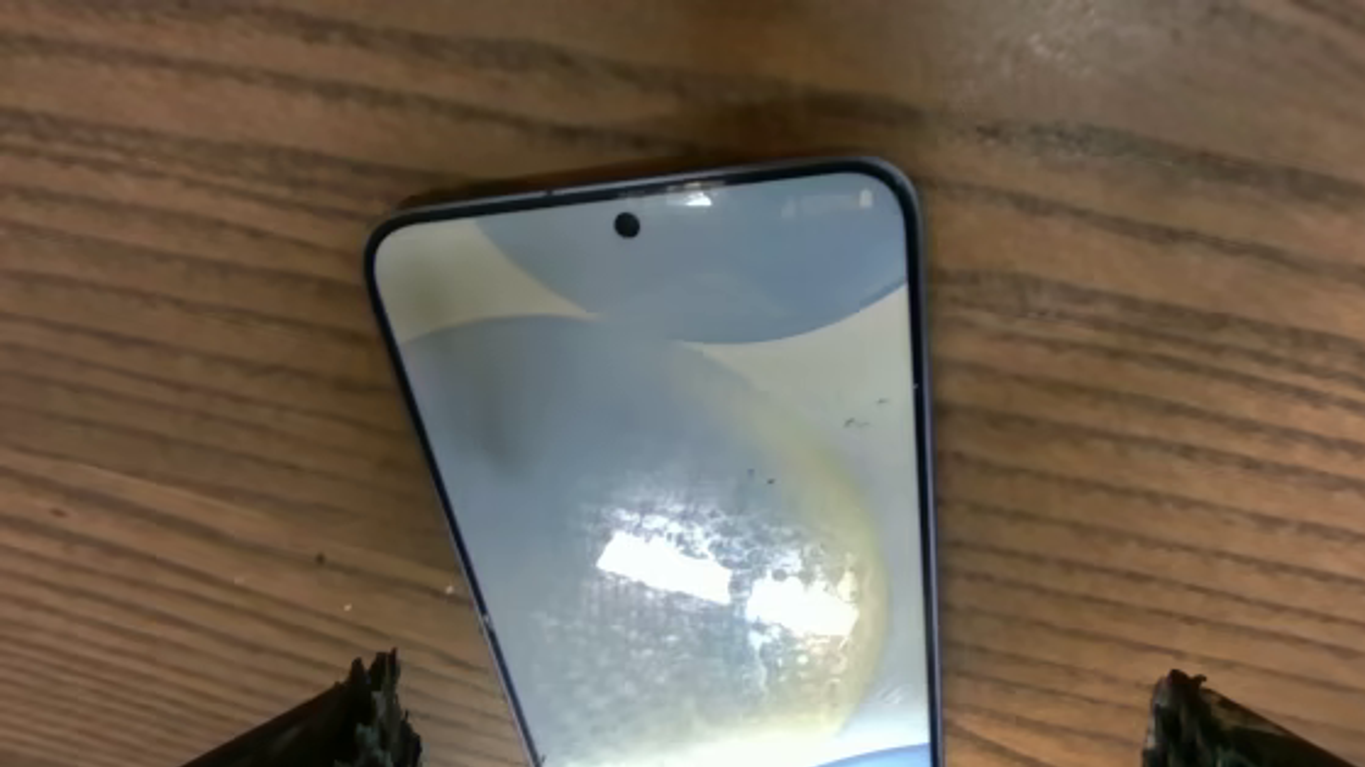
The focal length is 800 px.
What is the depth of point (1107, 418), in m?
0.12
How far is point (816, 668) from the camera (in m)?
0.14
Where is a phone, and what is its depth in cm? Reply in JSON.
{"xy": [653, 328], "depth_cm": 11.0}
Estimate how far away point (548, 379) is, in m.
0.11
